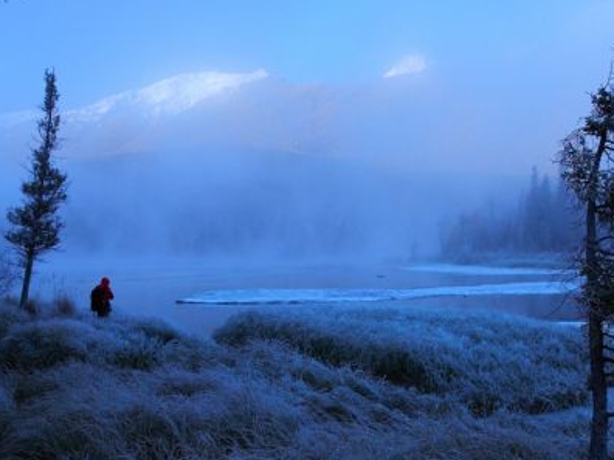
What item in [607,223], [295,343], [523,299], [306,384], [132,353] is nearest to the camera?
[607,223]

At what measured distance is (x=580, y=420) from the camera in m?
8.15

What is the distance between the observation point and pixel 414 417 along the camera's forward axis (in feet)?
26.7

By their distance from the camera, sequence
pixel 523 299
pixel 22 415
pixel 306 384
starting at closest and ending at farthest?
1. pixel 22 415
2. pixel 306 384
3. pixel 523 299

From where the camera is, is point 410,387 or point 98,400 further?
point 410,387

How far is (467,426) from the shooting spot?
263 inches

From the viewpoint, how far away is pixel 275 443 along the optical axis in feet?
18.0

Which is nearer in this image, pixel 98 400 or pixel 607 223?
pixel 607 223

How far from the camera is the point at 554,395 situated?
1082 centimetres

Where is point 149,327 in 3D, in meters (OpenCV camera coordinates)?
(-4.23, 2.62, 14.29)

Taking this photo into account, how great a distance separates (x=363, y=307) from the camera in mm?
19777

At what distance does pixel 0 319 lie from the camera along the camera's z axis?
1365 centimetres

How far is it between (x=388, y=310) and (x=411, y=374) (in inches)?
274

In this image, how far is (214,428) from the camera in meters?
5.74

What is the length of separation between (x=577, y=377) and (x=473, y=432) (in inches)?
299

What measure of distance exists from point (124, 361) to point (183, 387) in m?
3.59

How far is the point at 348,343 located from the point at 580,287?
9.73 meters

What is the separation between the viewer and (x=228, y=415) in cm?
597

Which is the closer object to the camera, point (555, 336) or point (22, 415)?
point (22, 415)

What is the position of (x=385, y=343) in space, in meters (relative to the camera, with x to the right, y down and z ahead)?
(1.96, 2.83, 13.27)

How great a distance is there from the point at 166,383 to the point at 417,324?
989 centimetres

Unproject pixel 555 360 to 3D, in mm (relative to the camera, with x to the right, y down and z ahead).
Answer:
(6226, 3253, 13262)

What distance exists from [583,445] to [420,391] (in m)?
5.47
